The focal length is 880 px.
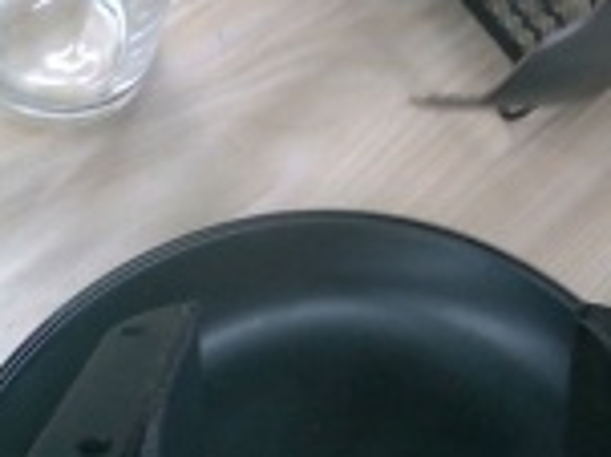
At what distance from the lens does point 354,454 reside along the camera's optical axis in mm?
225

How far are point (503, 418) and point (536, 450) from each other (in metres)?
0.013

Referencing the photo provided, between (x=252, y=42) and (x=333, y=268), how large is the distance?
0.093 metres

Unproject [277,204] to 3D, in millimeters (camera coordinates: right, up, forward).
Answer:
(-8, 7, 267)

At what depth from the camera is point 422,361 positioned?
0.779 ft

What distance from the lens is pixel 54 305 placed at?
0.232 meters

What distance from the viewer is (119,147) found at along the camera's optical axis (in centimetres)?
25.7

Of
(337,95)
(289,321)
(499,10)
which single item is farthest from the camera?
(499,10)

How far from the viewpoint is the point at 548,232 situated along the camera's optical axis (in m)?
0.296

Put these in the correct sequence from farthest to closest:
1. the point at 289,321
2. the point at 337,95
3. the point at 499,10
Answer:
1. the point at 499,10
2. the point at 337,95
3. the point at 289,321

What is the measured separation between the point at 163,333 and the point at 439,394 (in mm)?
151

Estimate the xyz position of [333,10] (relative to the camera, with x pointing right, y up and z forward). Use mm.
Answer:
(10, 72, 303)

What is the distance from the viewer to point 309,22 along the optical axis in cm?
29.8

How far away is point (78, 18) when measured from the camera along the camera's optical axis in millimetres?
210

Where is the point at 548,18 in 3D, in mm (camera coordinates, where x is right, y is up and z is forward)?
(88, 76, 327)

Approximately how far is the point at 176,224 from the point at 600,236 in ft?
0.481

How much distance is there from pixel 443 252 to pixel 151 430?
0.541 ft

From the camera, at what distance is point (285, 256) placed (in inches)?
8.86

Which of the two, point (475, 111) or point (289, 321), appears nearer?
point (289, 321)

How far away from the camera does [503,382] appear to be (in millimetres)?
240

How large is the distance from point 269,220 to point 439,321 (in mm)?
56
